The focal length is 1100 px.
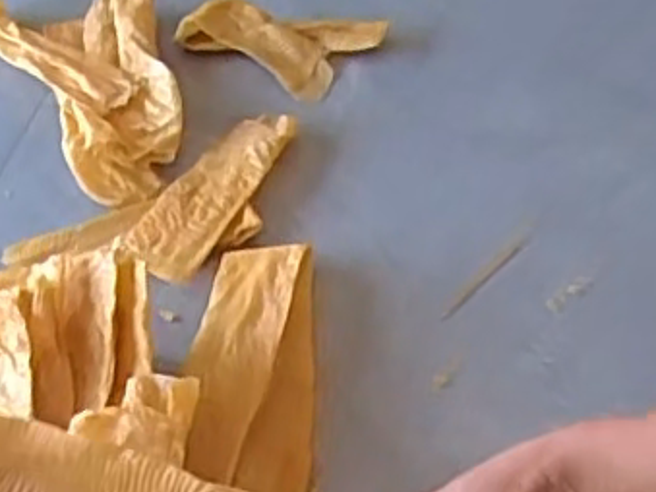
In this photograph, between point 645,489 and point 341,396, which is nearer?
point 645,489

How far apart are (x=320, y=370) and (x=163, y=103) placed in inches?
13.43

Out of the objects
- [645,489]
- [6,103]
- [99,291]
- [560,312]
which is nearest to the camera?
[645,489]

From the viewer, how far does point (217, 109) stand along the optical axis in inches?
44.93

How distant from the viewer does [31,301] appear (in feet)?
2.673

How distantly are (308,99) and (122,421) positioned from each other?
473 mm

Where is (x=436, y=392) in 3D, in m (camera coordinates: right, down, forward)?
(0.084, 0.113, 0.875)

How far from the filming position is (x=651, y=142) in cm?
105.7

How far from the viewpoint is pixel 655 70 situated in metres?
1.141

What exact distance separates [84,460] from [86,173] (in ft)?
1.952

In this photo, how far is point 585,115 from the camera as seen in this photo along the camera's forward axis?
108.6cm

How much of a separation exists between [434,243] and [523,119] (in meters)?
0.180

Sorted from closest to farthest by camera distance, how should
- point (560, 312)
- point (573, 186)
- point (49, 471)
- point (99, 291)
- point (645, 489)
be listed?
point (645, 489) < point (49, 471) < point (99, 291) < point (560, 312) < point (573, 186)

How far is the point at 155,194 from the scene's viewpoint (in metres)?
1.029

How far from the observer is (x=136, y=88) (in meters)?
1.083

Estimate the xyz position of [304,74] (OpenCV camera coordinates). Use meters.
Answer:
(-0.024, -0.178, 1.141)

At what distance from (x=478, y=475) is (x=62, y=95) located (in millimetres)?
751

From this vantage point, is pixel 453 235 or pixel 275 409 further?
pixel 453 235

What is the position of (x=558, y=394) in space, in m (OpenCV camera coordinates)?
(0.176, 0.113, 0.869)

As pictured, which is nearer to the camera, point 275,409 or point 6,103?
point 275,409

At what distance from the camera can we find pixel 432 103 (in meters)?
1.110

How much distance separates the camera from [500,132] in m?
1.074

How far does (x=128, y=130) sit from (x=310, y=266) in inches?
9.87
